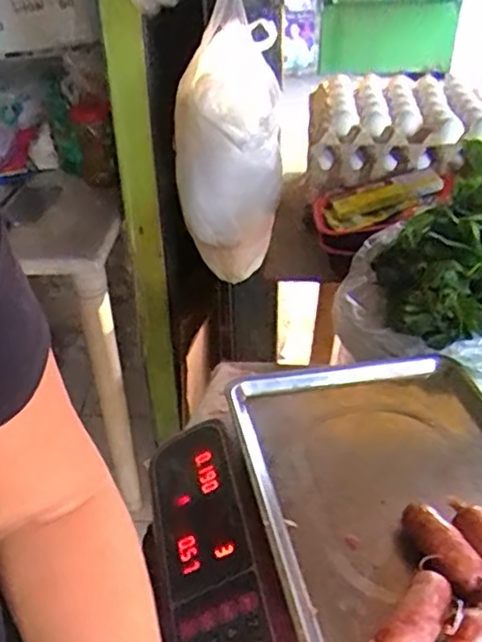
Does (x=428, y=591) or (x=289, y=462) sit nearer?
(x=428, y=591)

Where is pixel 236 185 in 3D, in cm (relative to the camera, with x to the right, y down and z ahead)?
(-0.9, -20.2, 103.9)

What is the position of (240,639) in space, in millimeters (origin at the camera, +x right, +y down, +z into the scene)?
(0, 237, 474)

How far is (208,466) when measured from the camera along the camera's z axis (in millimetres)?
610

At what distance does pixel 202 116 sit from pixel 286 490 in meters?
0.677

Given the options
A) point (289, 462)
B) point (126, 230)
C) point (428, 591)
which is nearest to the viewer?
point (428, 591)

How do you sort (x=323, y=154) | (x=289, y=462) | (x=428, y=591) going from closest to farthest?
(x=428, y=591)
(x=289, y=462)
(x=323, y=154)

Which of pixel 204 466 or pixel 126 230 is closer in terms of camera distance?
pixel 204 466

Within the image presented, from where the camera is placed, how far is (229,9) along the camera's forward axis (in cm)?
112.0

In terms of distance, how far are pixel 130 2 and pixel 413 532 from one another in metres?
1.011

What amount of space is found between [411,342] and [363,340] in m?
0.067

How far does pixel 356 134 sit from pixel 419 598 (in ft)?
2.395

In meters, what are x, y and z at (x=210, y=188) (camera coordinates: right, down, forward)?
(-0.049, -0.203, 1.069)

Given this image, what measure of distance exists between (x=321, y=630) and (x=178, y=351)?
1.078 metres

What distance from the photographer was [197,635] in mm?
491

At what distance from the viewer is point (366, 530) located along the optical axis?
50.4 centimetres

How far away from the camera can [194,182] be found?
1106 millimetres

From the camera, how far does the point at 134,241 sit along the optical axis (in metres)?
1.395

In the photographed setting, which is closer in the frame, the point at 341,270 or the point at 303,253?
the point at 341,270

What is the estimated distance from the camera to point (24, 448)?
356mm

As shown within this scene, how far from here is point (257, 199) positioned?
3.479 ft

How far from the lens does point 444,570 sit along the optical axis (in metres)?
0.454

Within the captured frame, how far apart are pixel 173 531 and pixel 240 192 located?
0.608 m
